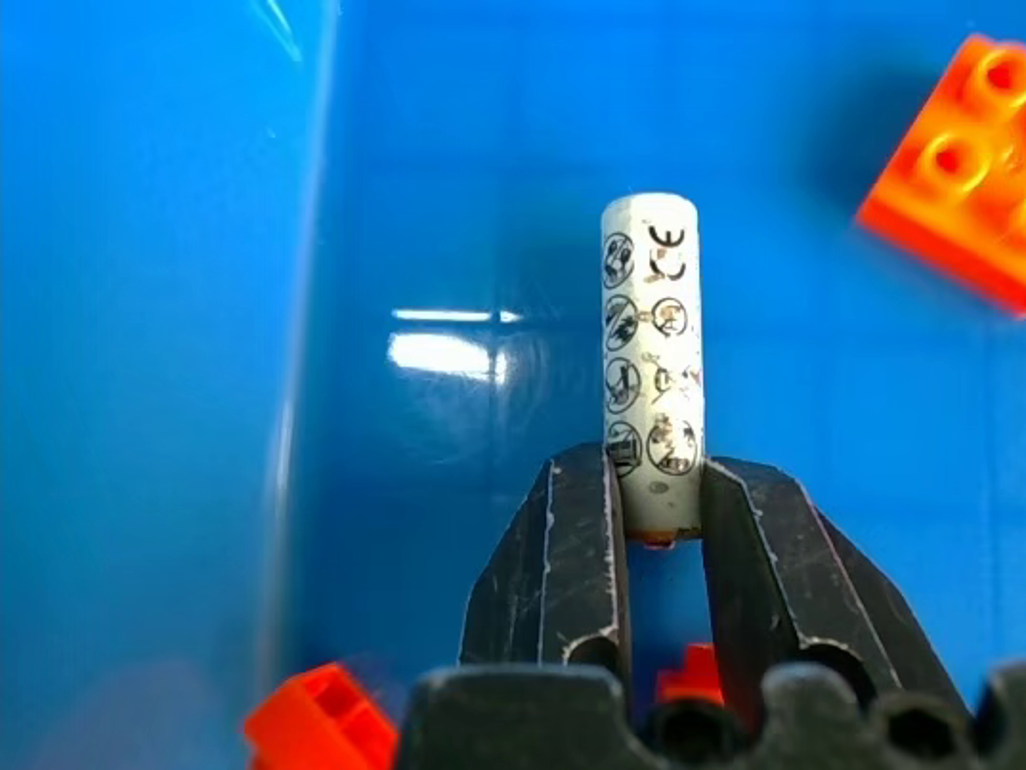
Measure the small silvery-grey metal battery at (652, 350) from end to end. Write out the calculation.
Real span ≈ 5.2 cm
Opposite edges: (649, 193), (657, 541)
Span in pixels = √((657 - 649)² + (541 - 193)²) = 348 px
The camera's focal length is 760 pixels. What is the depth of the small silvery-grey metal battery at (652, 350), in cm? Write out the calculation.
Distance from the camera = focal length × real span / span in pixels = 760 × 5.2 / 348 = 11.4 cm
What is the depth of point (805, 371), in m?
0.112
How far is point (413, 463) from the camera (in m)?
0.112
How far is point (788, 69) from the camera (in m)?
0.125
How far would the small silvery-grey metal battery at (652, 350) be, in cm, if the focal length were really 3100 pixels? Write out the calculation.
Distance from the camera = focal length × real span / span in pixels = 3100 × 5.2 / 348 = 46.3 cm
